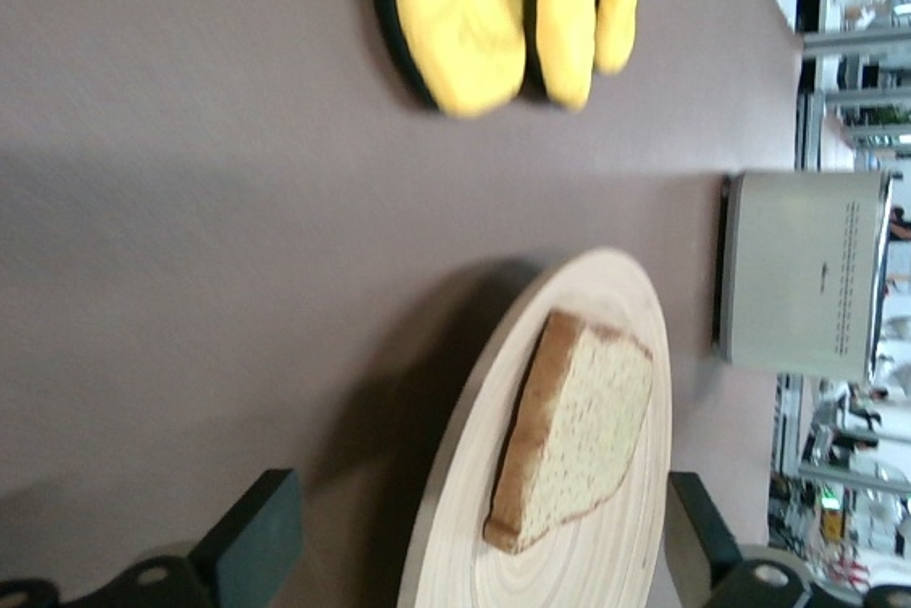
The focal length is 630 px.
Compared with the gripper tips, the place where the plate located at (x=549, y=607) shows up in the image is lower.
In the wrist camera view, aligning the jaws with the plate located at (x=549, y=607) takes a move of 3 centimetres to the right and 15 centimetres down.
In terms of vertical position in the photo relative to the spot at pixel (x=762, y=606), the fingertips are further up.
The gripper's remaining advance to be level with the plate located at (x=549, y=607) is 18 centimetres.
